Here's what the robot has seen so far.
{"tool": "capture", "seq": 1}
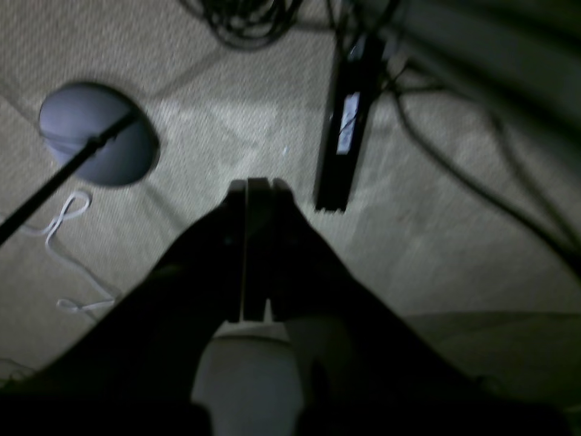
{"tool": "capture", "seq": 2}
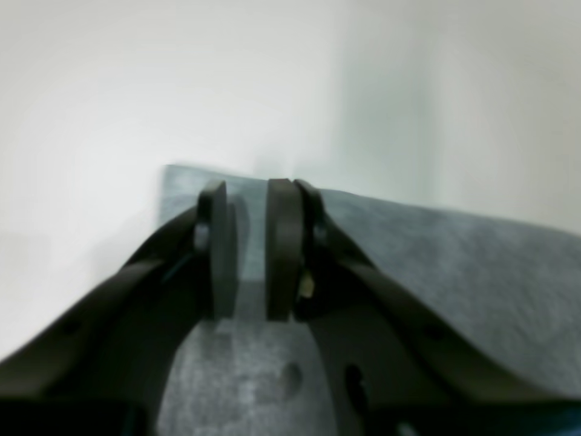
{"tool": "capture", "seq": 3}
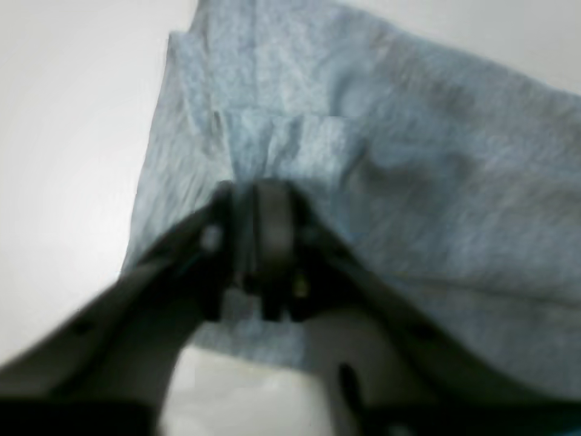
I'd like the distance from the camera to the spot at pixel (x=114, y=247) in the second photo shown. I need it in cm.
~14.5 centimetres
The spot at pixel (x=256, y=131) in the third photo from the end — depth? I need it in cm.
~66.4 centimetres
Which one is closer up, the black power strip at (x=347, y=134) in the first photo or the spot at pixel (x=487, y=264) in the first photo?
the black power strip at (x=347, y=134) in the first photo
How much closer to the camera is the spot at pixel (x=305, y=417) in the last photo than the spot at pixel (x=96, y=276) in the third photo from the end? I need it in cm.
79.4 centimetres
